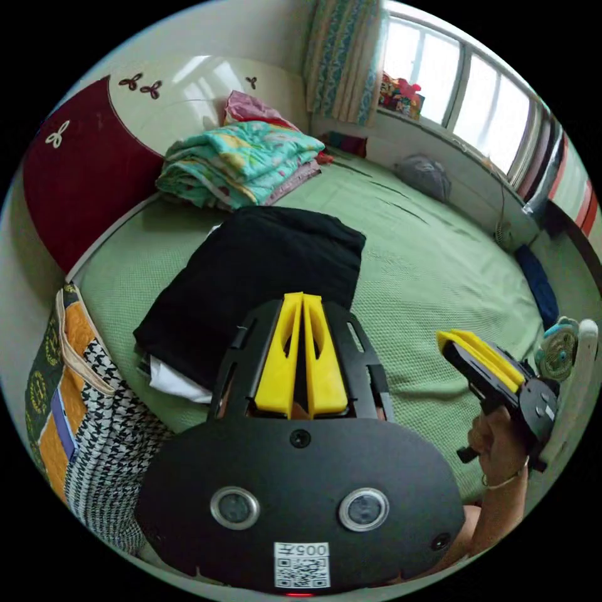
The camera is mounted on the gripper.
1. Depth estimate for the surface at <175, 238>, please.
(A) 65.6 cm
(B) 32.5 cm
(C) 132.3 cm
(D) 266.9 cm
B
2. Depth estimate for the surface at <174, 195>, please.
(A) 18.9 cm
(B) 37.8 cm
B
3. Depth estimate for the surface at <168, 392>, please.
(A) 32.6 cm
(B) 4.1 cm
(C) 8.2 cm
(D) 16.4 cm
D
